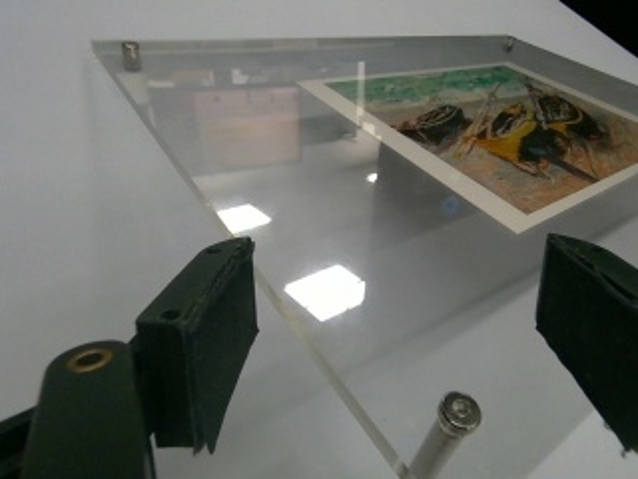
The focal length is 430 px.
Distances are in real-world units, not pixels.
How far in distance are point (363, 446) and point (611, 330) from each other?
0.087 metres

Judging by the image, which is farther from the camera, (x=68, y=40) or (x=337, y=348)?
(x=68, y=40)

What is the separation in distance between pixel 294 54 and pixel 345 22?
8.6 centimetres

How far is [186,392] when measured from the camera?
2.60 inches

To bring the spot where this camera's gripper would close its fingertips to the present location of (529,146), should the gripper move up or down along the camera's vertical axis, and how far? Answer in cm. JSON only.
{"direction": "up", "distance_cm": 4.7}

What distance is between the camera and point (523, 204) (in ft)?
0.465

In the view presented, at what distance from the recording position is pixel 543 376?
6.50 inches

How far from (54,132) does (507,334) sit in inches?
8.16

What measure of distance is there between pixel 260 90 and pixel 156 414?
7.51 inches

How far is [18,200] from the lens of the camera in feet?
0.535

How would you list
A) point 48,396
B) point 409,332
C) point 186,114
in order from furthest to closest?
point 186,114
point 409,332
point 48,396

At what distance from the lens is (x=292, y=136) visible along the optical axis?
211 mm

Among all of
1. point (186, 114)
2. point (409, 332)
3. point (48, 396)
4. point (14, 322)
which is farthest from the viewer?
point (186, 114)

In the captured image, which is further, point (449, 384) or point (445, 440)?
point (449, 384)

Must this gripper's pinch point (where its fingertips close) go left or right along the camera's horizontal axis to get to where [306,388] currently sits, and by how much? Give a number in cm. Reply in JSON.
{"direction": "left", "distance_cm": 2.3}

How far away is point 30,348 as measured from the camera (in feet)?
0.433

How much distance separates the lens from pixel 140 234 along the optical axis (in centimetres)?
16.5

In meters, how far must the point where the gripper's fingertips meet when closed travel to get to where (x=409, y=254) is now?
0.079

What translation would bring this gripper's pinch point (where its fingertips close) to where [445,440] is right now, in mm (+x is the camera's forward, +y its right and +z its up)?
(-45, 1, -25)

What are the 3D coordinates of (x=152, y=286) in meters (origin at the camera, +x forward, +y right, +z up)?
(0.153, -0.057, -0.016)

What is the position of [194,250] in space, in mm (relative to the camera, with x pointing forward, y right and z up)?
(166, -47, -4)

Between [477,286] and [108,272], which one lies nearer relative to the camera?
[108,272]

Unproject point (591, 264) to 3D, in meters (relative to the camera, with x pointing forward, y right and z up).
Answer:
(0.079, 0.053, -0.005)

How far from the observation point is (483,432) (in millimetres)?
145

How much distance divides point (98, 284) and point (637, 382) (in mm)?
150

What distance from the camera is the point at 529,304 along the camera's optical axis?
0.187 m

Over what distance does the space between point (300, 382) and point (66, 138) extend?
0.141m
